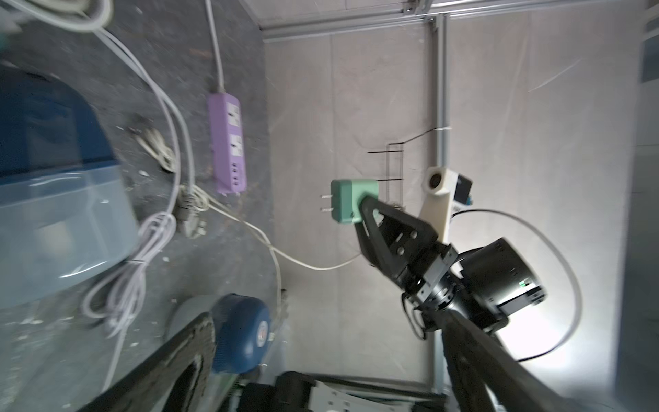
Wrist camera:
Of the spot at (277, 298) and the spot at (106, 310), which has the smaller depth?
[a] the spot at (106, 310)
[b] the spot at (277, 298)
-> [a] the spot at (106, 310)
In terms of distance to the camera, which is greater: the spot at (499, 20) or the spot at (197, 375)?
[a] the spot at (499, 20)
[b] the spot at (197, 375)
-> [a] the spot at (499, 20)
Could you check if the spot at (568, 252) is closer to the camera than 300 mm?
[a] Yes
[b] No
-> [b] No
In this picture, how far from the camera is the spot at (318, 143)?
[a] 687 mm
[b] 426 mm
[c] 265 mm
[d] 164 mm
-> [a] 687 mm
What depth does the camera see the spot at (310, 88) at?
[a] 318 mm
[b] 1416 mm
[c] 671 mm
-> [c] 671 mm
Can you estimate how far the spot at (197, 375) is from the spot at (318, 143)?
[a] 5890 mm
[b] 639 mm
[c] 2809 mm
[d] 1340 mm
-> [b] 639 mm
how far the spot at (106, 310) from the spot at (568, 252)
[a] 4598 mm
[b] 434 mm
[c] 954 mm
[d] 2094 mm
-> [c] 954 mm
